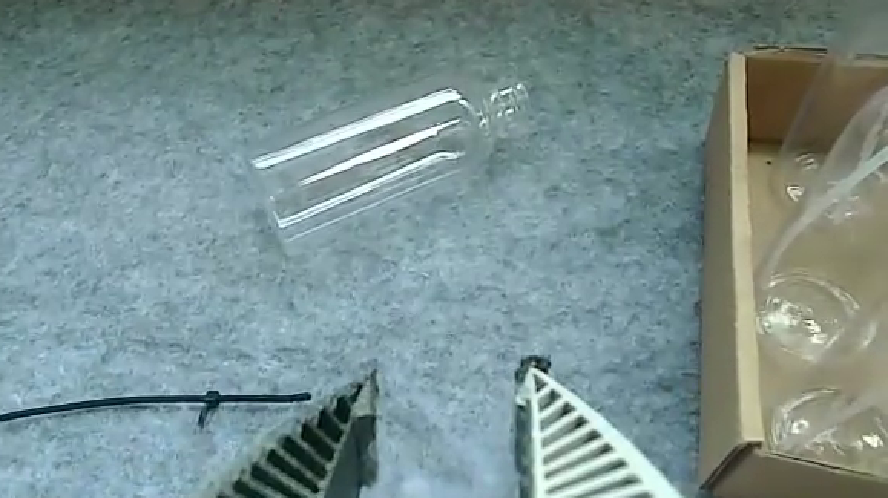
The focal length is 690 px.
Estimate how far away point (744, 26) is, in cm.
31.1
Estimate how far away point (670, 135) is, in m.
0.28
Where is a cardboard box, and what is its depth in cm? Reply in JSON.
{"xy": [767, 80], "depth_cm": 25.1}
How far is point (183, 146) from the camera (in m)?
0.31
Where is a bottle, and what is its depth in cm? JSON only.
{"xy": [324, 172], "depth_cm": 29.0}
